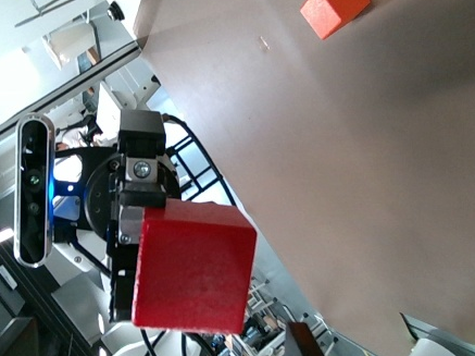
shift to point the gripper at the red block located at (196, 246) (cm) = 1.3 right and 1.6 up
the red block located at (196, 246) ahead of fingertips along the approach axis (cm) = 6.2
